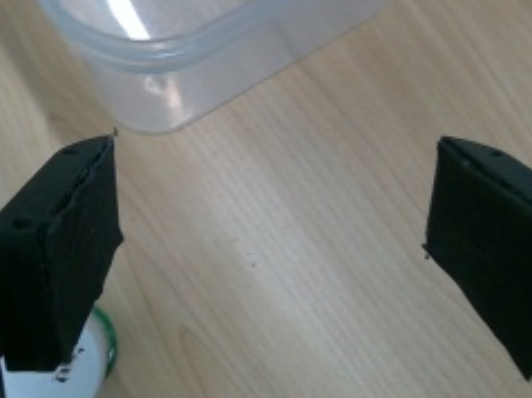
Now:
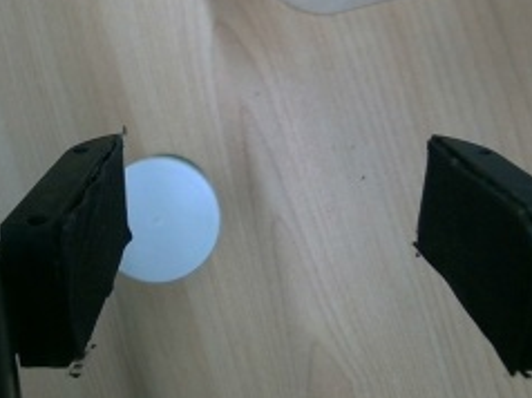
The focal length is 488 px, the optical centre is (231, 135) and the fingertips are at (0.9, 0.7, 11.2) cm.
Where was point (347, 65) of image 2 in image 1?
[207, 168]
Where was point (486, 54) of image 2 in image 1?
[325, 122]
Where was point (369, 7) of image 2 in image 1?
[211, 113]
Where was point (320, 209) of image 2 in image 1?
[222, 307]
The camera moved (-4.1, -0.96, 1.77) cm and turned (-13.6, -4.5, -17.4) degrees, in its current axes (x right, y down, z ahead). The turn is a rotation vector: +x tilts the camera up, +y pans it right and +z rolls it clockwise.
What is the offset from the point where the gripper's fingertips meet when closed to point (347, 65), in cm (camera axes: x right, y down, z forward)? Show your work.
In image 1: (207, 168)
Lens distortion: small
Without the rotation = (207, 168) rotated by (13.6, 4.5, 17.4) degrees = (254, 50)
Shift in x = 254 − 347 = -93 px
Pixels from centre = 254 − 231 = 23 px
Depth = (focal length × move right − pixels from centre × move ahead) / shift = (488 × (-4.1) − 23 × 1.77) / (-93) = (-2000.8 − 40.71) / (-93) = -2041.51 / (-93) = 22.0 cm
Right of the camera = (x − centre x) × depth / focal length = (347 − 231) × 22.0 / 488 = 5.2 cm
Down from the camera = (y − centre y) × depth / focal length = (65 − 135) × 22.0 / 488 = -3.2 cm
From the fingertips = (right, down, depth) − fingertips = (5.2, -3.2, 22.0) − (0.9, 0.7, 11.2) = (4.3, -3.9, 10.8) cm
Between the fingers? no
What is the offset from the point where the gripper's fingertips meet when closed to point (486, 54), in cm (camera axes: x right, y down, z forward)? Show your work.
In image 1: (325, 122)
Lens distortion: small
Without the rotation = (325, 122) rotated by (13.6, 4.5, 17.4) degrees = (386, 40)
Shift in x = 386 − 486 = -100 px
Pixels from centre = 386 − 231 = 155 px
Depth = (focal length × move right − pixels from centre × move ahead) / shift = (488 × (-4.1) − 155 × 1.77) / (-100) = (-2000.8 − 274.35) / (-100) = -2275.15 / (-100) = 22.8 cm
Right of the camera = (x − centre x) × depth / focal length = (486 − 231) × 22.8 / 488 = 11.9 cm
Down from the camera = (y − centre y) × depth / focal length = (54 − 135) × 22.8 / 488 = -3.8 cm
From the fingertips = (right, down, depth) − fingertips = (11.9, -3.8, 22.8) − (0.9, 0.7, 11.2) = (11.0, -4.5, 11.6) cm
Between the fingers? no
